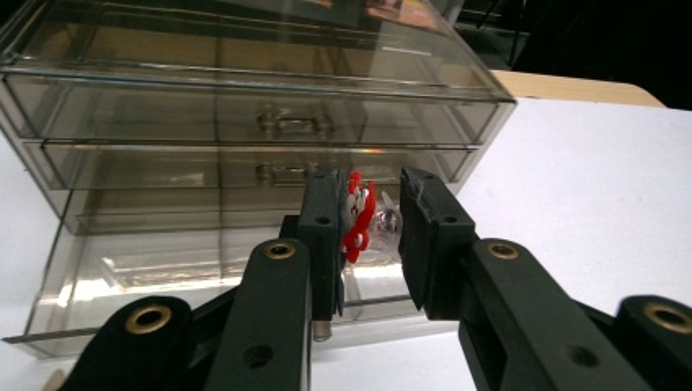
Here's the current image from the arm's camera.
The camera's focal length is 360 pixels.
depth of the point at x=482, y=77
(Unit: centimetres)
20.2 centimetres
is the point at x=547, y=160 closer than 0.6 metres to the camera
Yes
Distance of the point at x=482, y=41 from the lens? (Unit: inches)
79.3 inches
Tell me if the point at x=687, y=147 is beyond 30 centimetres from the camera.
Yes
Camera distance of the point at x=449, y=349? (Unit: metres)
0.201 metres
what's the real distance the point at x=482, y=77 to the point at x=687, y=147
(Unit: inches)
15.4 inches
